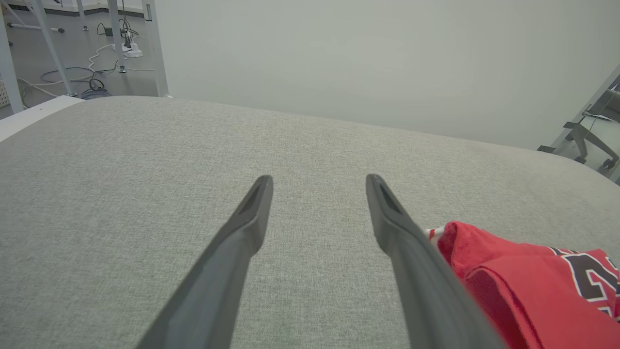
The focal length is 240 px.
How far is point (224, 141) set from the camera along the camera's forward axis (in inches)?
11.75

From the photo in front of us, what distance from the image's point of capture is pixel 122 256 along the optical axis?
169mm

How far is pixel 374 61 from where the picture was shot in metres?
0.574

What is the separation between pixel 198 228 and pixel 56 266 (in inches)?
3.79

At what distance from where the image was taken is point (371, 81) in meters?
0.606

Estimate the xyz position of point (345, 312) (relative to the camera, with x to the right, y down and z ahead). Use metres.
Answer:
(0.026, 0.105, 0.166)

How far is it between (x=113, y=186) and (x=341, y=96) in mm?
537

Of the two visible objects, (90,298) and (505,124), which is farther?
(505,124)

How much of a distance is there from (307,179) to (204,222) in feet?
0.370

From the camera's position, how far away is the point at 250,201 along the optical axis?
0.292ft

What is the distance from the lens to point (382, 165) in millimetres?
312

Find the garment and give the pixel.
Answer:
[522,286]

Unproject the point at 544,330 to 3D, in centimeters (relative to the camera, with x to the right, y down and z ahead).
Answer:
(14.0, 9.8, 12.9)

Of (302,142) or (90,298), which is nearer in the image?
(90,298)

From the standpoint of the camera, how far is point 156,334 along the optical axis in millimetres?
49

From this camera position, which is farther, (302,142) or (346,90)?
(346,90)

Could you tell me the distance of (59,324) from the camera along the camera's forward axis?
0.132 m

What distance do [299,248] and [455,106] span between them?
2.143 ft
